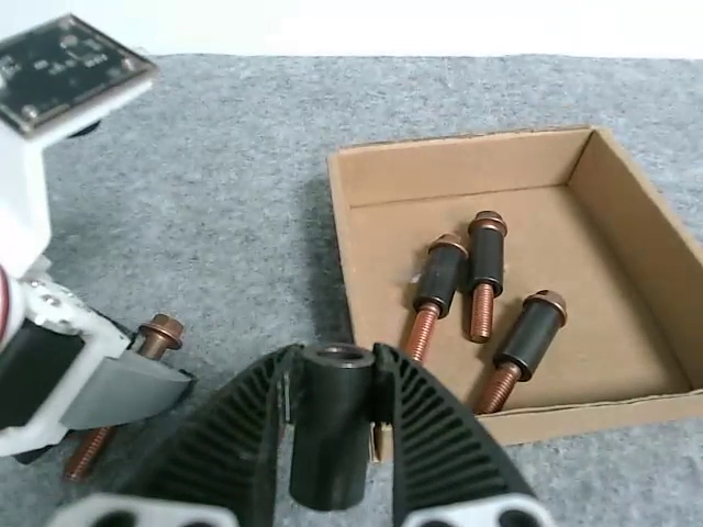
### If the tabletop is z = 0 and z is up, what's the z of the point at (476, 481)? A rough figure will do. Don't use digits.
twelve centimetres

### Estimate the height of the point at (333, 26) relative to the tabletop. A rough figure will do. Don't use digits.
two centimetres

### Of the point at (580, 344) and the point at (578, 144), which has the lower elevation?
the point at (580, 344)

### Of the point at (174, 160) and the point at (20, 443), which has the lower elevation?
the point at (174, 160)

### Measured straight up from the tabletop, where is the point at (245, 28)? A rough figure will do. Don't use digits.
two centimetres

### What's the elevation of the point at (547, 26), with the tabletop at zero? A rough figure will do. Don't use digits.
two centimetres

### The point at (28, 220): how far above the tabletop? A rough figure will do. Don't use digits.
eleven centimetres

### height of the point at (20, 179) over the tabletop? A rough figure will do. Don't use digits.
twelve centimetres

